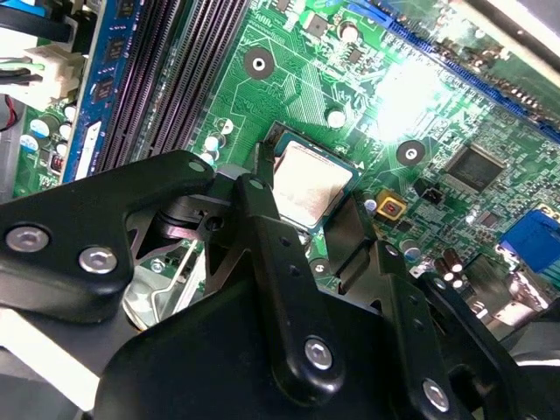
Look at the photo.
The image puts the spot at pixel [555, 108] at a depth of 9 cm.
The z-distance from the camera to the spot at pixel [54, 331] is 6 cm.
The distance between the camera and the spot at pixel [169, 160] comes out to 10 cm.
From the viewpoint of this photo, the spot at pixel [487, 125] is 14 cm away.
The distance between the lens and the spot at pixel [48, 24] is 11 cm.
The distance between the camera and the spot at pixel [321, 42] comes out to 13 cm.
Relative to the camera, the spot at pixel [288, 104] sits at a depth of 14 cm.
